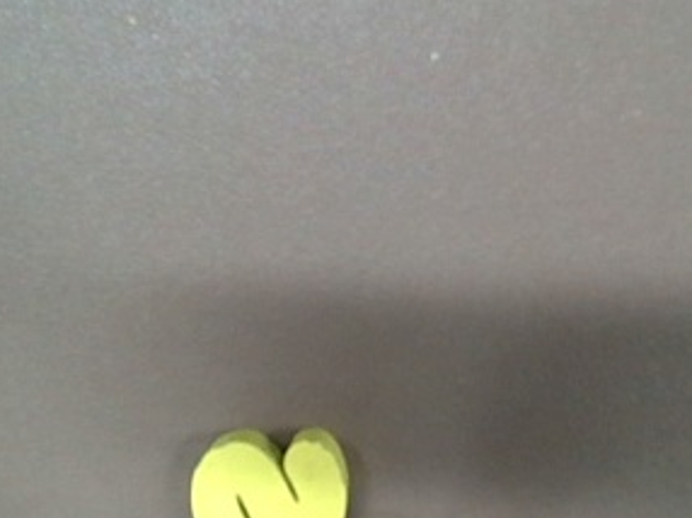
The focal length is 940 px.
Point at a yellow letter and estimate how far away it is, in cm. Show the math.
Position in the image: (250, 497)
Edge pixels: (191, 498), (346, 493)
Span in the image = sqrt((346 - 191)**2 + (498 - 493)**2) = 155 px
Actual span ~ 2.5 cm
Distance from the camera = focal length * actual span / span in the image = 940 * 2.5 / 155 = 15.2 cm
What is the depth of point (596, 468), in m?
0.157
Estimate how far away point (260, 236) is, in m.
0.151
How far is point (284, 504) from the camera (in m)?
0.149
